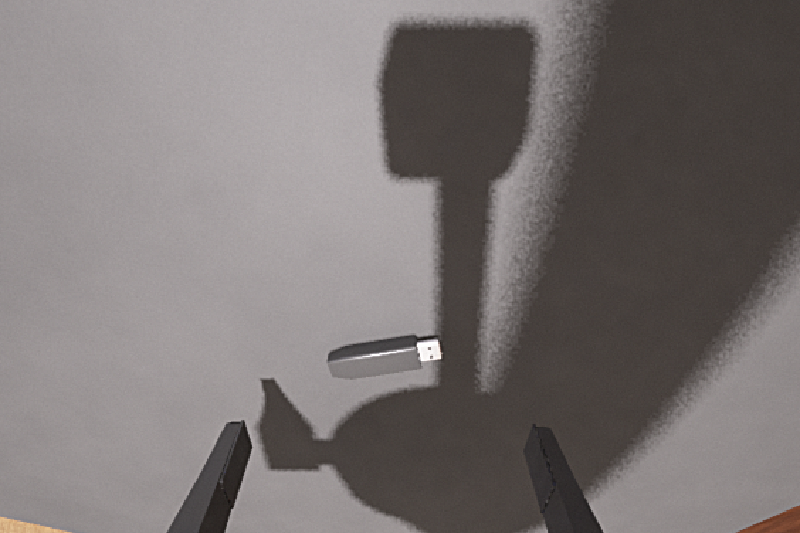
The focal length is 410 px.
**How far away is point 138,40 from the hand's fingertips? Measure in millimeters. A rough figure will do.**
About 116 millimeters.

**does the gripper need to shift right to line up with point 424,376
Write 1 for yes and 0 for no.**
1

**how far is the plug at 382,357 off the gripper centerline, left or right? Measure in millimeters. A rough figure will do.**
2 millimeters to the left.

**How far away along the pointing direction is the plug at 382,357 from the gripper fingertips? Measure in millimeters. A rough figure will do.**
About 16 millimeters.

